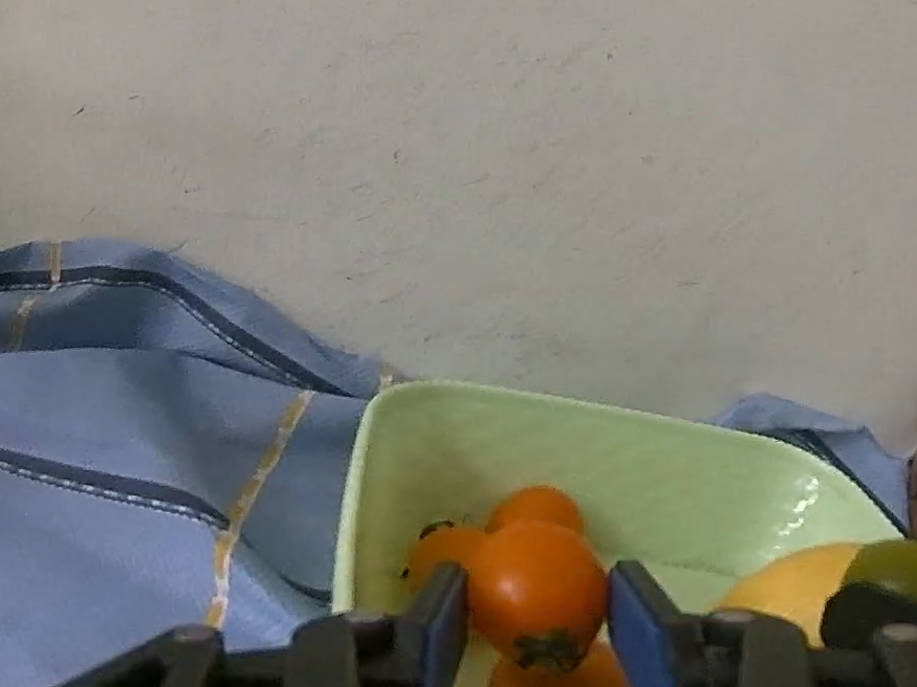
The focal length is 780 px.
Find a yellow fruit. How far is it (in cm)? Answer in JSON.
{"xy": [790, 589], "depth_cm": 18.3}
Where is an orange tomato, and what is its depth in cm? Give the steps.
Location: (533, 575)
Opposite edges: (523, 665), (548, 523)
Size in the image = √((548 − 523)² + (665 − 523)²) = 144 px
Physical size ≈ 2.7 cm
Depth = focal length × physical size ÷ size in the image = 780 × 2.7 ÷ 144 = 14.6 cm
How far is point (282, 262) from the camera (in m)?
0.285
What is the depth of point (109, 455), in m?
0.218
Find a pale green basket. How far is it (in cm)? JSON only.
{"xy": [691, 500], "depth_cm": 27.2}
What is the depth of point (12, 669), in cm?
15.0
